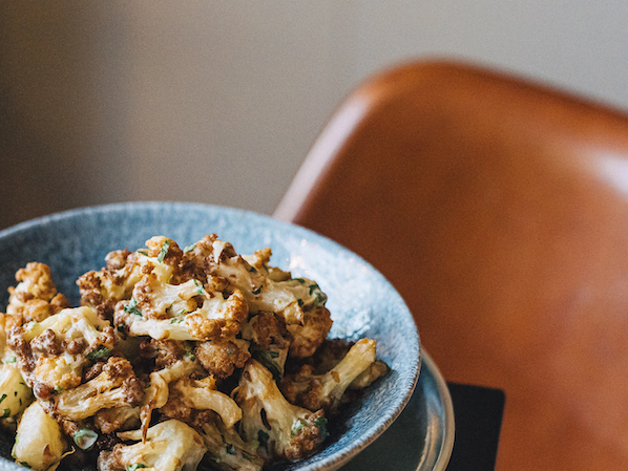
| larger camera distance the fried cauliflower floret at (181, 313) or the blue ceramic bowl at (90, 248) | the blue ceramic bowl |
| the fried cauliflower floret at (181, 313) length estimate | 5 cm |
